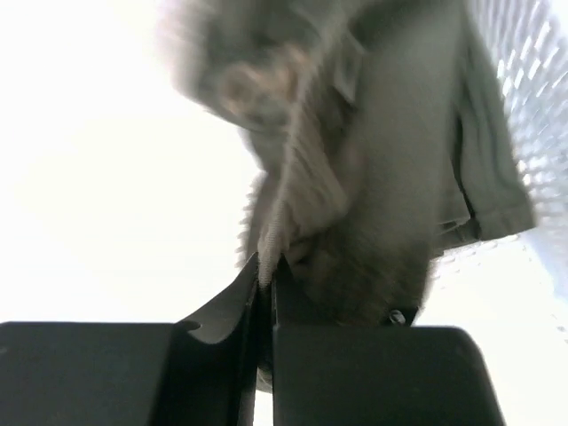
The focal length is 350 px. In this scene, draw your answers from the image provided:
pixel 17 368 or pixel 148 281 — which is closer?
pixel 17 368

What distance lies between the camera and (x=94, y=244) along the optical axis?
434mm

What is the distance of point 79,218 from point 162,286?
0.147 meters

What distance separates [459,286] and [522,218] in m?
0.078

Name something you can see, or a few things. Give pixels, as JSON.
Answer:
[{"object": "shorts", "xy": [293, 190]}]

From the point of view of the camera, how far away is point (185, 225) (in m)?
0.383

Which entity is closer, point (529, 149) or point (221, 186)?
point (529, 149)

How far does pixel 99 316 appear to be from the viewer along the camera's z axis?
444 millimetres

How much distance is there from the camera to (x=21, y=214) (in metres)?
0.475

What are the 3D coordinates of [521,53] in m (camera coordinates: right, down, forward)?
(0.149, -0.104, 0.217)

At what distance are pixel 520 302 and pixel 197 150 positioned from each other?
0.328m

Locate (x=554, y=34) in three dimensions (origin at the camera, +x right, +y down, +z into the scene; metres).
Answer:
(0.145, -0.099, 0.185)

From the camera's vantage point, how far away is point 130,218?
409mm

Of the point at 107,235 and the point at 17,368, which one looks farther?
the point at 107,235

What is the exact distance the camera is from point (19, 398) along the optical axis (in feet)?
0.097

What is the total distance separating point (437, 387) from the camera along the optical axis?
0.030 m

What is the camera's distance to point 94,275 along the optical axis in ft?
1.442

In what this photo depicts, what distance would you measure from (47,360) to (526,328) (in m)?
0.339
